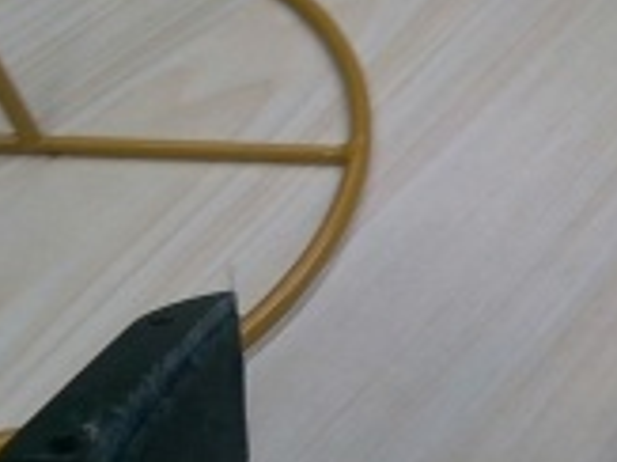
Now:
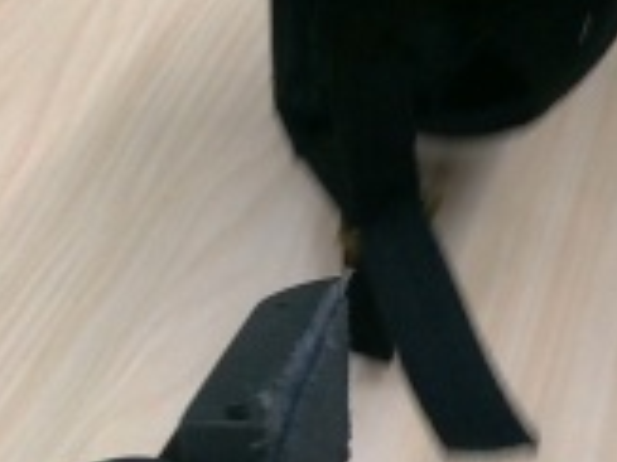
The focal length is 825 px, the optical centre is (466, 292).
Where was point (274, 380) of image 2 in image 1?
on the gripper
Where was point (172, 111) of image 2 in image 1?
out of view
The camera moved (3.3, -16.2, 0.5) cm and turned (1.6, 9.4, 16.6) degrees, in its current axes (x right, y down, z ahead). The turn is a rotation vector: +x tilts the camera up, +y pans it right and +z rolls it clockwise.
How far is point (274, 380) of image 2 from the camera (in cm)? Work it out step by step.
Match in image 1: it moves with the camera, so can't triangulate
Depth: about 7.8 cm
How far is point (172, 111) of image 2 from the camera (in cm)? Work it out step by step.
Match in image 1: out of view, so can't triangulate
Depth: about 33.5 cm
